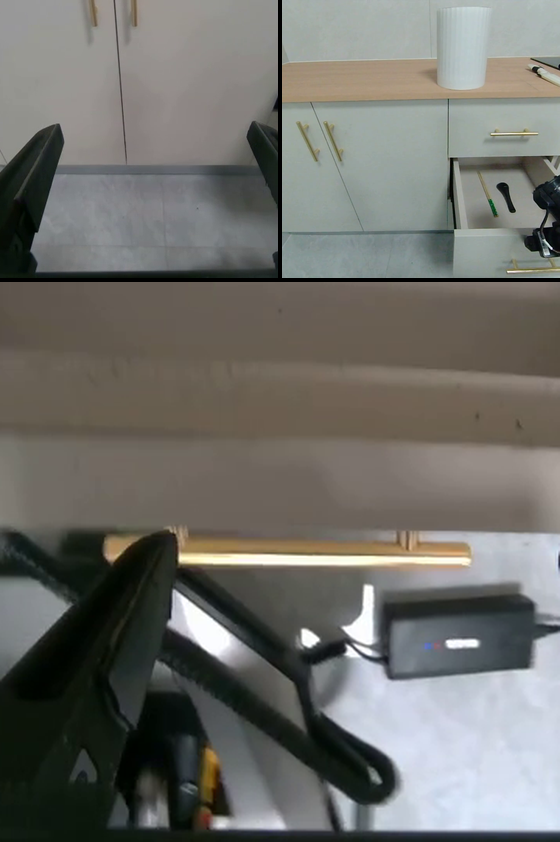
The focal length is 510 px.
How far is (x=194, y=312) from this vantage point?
25.7 centimetres

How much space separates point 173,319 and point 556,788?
2.839 feet

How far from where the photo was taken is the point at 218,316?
25.8 centimetres

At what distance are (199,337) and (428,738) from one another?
26.23 inches

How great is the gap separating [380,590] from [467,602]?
12.6 centimetres

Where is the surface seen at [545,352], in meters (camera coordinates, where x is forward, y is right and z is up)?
(0.257, 0.142, 0.113)

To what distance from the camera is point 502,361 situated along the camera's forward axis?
259 mm

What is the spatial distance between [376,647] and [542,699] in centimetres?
26.9

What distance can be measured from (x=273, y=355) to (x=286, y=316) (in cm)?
2.0

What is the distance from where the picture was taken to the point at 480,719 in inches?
28.79

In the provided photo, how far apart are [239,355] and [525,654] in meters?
0.612

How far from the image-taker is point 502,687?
71.7 centimetres

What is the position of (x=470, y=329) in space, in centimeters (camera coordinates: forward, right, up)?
(25.7, 10.0, 12.3)

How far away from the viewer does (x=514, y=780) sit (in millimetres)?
766

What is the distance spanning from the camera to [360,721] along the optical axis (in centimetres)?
73.2

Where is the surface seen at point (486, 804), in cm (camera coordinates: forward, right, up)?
(78.2, 33.1, -39.0)

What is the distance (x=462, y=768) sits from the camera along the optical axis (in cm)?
75.8

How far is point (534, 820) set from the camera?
31.04 inches

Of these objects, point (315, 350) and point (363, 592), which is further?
point (363, 592)
